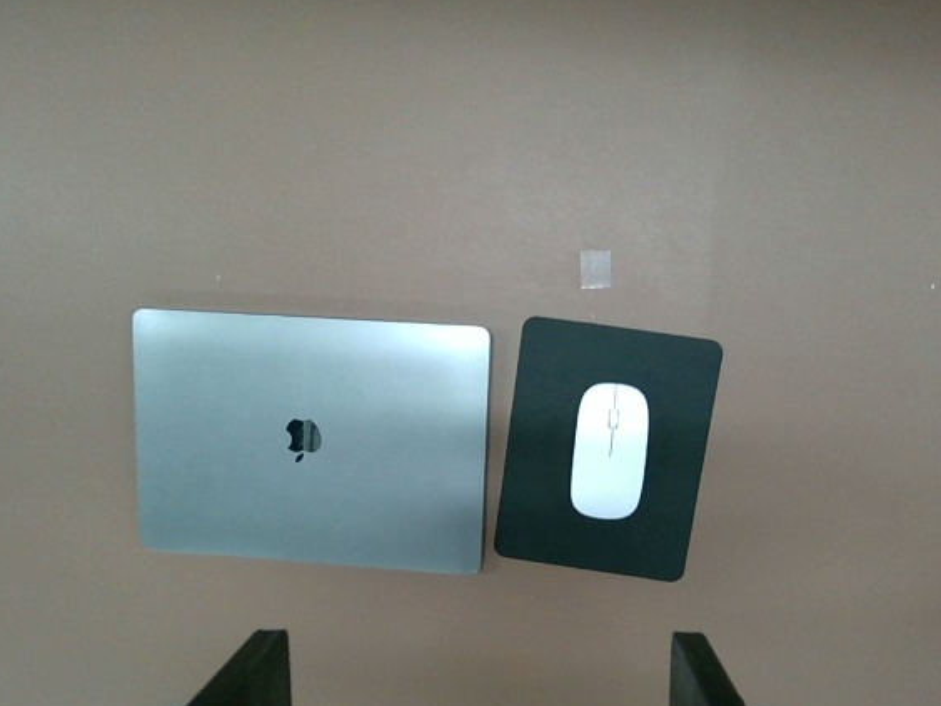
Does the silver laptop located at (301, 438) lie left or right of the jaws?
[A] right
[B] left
B
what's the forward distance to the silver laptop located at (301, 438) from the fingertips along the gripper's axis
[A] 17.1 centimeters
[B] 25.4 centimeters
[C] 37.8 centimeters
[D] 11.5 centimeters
C
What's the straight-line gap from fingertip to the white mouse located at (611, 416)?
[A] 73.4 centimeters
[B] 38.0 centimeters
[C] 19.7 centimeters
B
